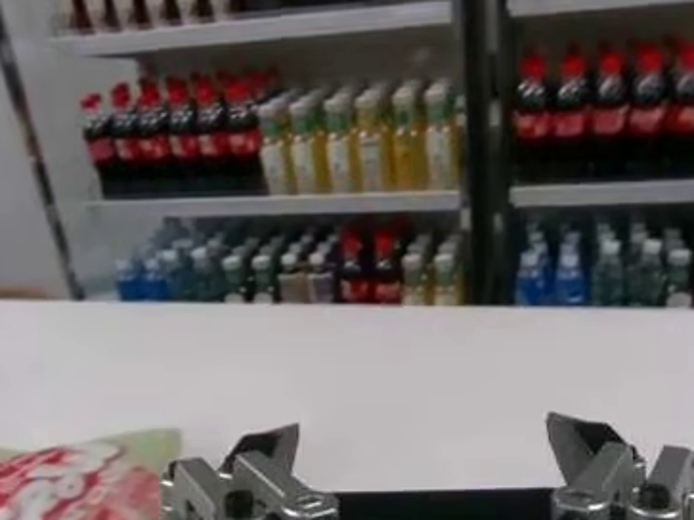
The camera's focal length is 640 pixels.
Query: Are the camera and the spot at pixel (350,301) separated by more than 1m?
Options: Yes | No
Result: Yes
Query: Which object lies further away from the lens, the spot at pixel (102,140) or the spot at pixel (125,496)?
Options: the spot at pixel (125,496) | the spot at pixel (102,140)
Result: the spot at pixel (102,140)
Query: Which is farther away in this picture, the spot at pixel (331,385) or the spot at pixel (478,209)?
Options: the spot at pixel (331,385) | the spot at pixel (478,209)
Result: the spot at pixel (478,209)
Query: Tell me how far into the scene the spot at pixel (444,264) sits, measured from the camera.
Options: 2.39m | 0.43m | 0.77m | 1.35m
Result: 1.35m
Query: How far into the scene is the spot at pixel (494,8), counting from the camera?
Options: 3.73m | 0.60m | 2.03m | 1.10m
Result: 1.10m
Query: How far off is the spot at pixel (331,385) from the spot at pixel (494,8)?
Options: 0.84m | 0.50m | 1.41m | 0.30m
Result: 0.84m
